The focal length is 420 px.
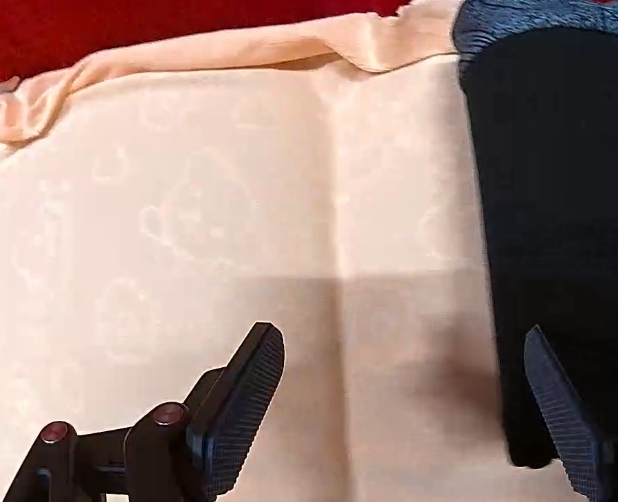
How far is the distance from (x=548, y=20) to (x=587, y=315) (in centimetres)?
13.0

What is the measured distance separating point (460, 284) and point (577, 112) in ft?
0.369

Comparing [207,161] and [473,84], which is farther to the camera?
[207,161]

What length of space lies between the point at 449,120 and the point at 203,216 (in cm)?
15.8

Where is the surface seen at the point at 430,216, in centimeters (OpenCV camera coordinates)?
(6.7, -1.9, 22.9)

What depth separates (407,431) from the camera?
0.215 m

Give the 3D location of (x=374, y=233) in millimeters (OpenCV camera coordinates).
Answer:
(37, -10, 239)

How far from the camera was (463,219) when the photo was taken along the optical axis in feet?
0.732

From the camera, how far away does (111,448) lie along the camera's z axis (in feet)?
0.254

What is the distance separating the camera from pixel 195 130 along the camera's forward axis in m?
0.265

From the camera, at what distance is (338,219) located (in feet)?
0.809

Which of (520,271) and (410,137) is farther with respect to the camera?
(410,137)

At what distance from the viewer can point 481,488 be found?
198mm

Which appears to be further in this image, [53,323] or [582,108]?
[53,323]

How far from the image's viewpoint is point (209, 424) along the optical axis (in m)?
0.079

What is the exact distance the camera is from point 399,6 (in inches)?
9.38

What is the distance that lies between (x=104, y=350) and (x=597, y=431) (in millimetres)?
262

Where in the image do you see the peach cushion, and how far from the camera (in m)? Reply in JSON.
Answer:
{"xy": [179, 230], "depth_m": 0.253}
